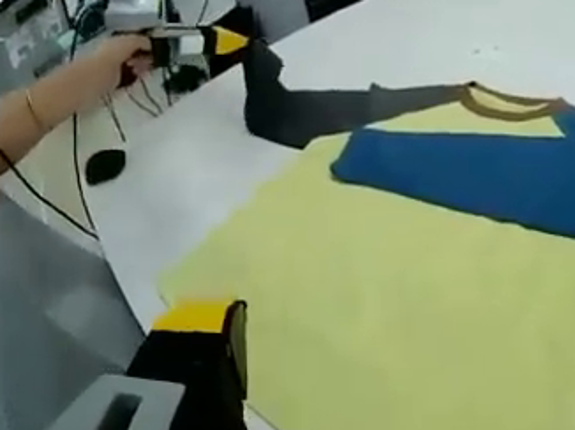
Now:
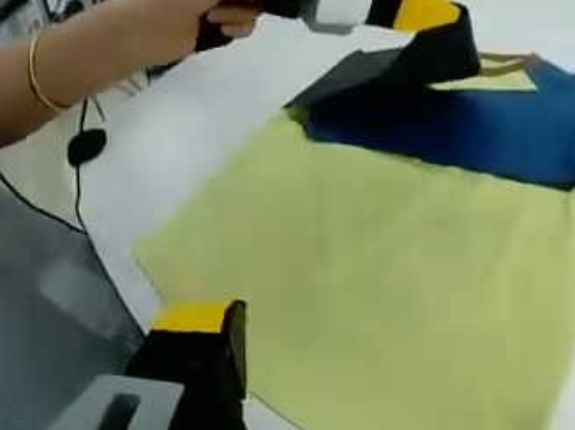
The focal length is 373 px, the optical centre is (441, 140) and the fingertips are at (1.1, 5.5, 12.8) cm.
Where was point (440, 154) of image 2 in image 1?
[466, 201]
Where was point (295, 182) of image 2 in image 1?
[322, 223]
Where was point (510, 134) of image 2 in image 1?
[537, 183]
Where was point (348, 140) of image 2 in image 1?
[375, 182]
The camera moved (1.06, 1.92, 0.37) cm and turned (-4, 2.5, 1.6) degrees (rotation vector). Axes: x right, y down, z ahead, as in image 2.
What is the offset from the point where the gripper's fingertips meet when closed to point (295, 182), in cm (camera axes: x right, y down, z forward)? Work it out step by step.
Same point in image 1: (322, 223)
Lens distortion: too large to triangulate
Depth by eye: about 31.9 cm
Right of the camera: about -13.3 cm
Down from the camera: about 3.8 cm
From the fingertips = (right, down, depth) - fingertips = (-13.3, 3.8, 31.9) - (1.1, 5.5, 12.8) = (-14.4, -1.7, 19.1) cm
Between the fingers? no
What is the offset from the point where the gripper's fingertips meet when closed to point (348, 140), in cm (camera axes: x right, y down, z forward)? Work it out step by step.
Same point in image 1: (375, 182)
Lens distortion: too large to triangulate
Depth by eye: about 35.5 cm
Right of the camera: about -9.1 cm
Down from the camera: about 0.0 cm
From the fingertips = (right, down, depth) - fingertips = (-9.1, 0.0, 35.5) - (1.1, 5.5, 12.8) = (-10.2, -5.5, 22.7) cm
Between the fingers? no
